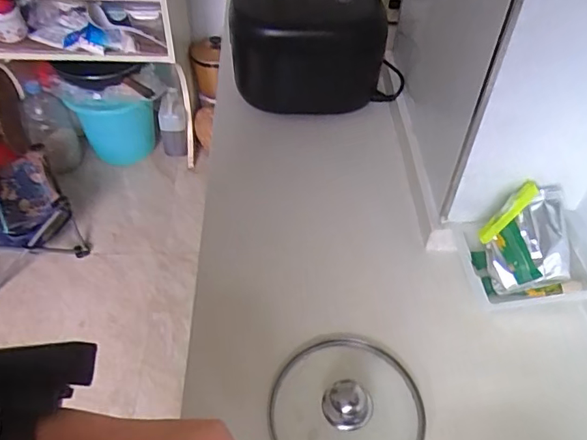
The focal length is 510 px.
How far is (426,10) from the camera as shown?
3.525 feet

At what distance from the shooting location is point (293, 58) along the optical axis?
2.788 ft

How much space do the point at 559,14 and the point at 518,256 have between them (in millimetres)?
308

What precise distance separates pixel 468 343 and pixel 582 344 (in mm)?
136

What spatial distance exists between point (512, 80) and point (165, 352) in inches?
45.94

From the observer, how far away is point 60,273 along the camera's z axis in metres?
1.535

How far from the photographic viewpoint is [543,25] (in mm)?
519

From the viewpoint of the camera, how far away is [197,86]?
1845 mm

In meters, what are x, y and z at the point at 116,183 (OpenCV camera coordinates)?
(-0.593, -0.124, 1.771)

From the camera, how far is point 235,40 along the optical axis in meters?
0.881

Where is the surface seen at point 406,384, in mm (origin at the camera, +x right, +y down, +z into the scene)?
(133, 193, 606)

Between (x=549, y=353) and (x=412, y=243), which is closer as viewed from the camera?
(x=549, y=353)

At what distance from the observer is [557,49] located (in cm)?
54.2

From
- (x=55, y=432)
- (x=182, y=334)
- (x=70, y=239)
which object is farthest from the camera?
(x=70, y=239)

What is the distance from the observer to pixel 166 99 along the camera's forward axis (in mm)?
1756

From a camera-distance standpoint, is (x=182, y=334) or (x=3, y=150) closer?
(x=182, y=334)

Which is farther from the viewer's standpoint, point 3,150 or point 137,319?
point 3,150

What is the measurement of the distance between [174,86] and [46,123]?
1.359ft

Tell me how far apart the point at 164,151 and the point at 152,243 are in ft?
1.385

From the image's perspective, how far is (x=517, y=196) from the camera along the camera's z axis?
67.8 centimetres

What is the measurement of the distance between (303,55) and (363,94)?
16.4 cm

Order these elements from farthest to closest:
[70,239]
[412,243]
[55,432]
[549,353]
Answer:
[70,239], [412,243], [549,353], [55,432]

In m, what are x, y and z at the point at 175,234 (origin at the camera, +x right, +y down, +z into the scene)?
(-0.374, 0.045, 1.675)
